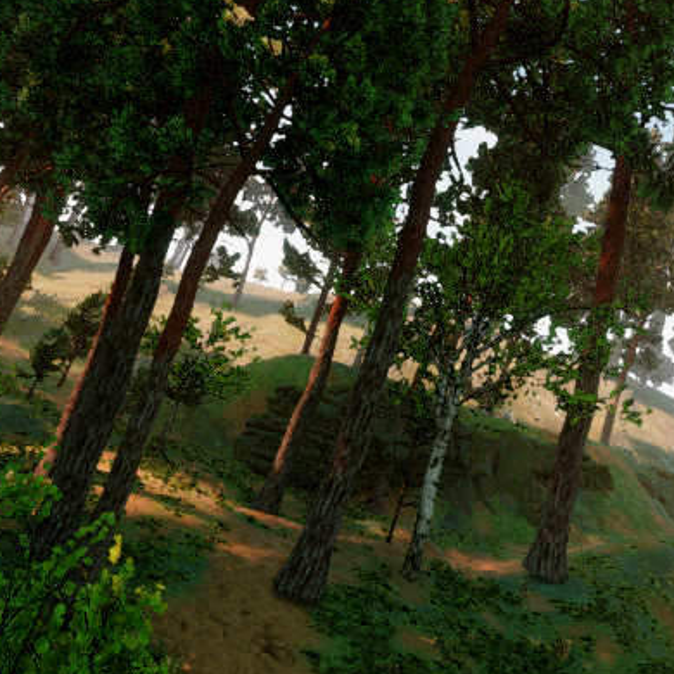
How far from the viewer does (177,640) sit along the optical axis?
13.9 metres

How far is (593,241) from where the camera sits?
20630mm

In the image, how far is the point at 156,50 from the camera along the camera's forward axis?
788 inches

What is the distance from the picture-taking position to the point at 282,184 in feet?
59.0

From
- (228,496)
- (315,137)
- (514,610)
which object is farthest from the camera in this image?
(228,496)

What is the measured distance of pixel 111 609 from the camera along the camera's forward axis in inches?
200

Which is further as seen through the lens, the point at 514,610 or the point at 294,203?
the point at 514,610

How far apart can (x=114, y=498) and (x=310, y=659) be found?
6117mm

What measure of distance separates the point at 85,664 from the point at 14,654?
2.24 ft

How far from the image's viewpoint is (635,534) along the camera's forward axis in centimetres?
3824

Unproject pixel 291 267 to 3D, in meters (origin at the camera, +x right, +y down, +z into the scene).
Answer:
(-4.23, -7.09, 55.11)

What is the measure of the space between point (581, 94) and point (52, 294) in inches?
2350

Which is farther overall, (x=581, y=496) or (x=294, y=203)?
(x=581, y=496)

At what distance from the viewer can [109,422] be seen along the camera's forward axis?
1636 cm

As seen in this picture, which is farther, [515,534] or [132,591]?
[515,534]

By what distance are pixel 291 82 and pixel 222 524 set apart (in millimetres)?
15505

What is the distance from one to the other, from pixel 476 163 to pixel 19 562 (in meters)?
34.0

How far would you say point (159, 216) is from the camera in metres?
15.9

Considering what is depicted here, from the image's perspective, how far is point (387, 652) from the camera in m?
16.3

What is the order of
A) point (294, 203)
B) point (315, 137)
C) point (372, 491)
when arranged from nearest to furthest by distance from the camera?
point (315, 137), point (294, 203), point (372, 491)

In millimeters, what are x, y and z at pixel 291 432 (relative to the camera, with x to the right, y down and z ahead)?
(-1996, 4436, 27148)

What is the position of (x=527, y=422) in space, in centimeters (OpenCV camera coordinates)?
(2332, 1020, 6555)

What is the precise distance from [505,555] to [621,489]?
1592 centimetres
